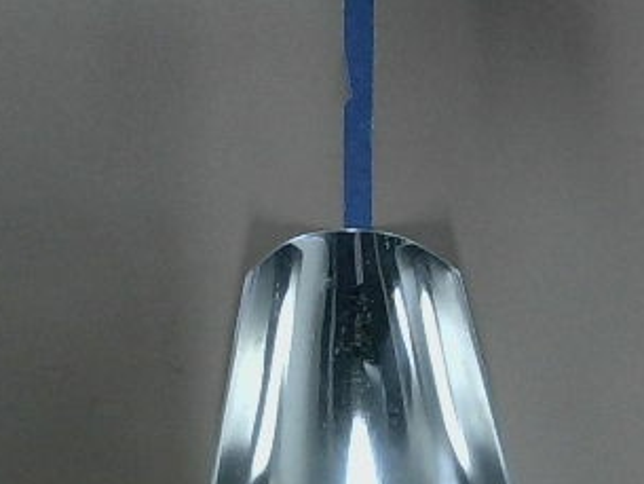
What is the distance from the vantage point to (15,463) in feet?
1.123

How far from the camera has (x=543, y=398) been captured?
0.342m

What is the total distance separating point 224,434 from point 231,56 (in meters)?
0.128

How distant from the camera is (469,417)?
32.4 centimetres

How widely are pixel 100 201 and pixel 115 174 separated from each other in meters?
0.011

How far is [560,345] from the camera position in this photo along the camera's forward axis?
0.341 metres

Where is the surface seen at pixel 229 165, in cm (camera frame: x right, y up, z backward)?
(-3.2, 2.6, -33.6)

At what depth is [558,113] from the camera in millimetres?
335

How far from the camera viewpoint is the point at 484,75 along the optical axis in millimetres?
335

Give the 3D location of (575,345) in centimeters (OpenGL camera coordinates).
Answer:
(8.7, -3.6, -34.1)

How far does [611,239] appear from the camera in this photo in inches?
13.31

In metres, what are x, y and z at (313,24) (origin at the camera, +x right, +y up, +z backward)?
(-0.003, 0.075, -0.333)

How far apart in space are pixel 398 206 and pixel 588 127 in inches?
2.75

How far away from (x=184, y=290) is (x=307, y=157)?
0.063 meters

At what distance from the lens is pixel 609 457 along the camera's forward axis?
0.343 meters

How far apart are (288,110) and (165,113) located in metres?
0.042

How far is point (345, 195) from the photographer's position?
337 millimetres

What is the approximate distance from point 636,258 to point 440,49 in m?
0.098
